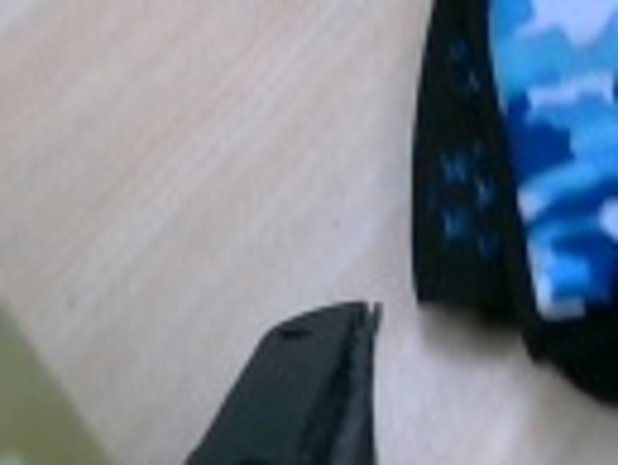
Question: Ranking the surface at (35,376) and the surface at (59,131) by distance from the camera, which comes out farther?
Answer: surface at (59,131)

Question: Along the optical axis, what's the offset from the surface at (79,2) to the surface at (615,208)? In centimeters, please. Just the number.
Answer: -7.3

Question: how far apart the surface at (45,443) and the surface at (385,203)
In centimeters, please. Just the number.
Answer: 6.2

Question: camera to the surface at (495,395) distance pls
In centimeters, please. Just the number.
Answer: 13.9

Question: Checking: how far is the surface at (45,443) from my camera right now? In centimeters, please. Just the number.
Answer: 12.3

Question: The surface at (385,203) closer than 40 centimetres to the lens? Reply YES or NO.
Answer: YES.

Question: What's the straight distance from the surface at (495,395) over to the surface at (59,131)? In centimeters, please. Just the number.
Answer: 8.5

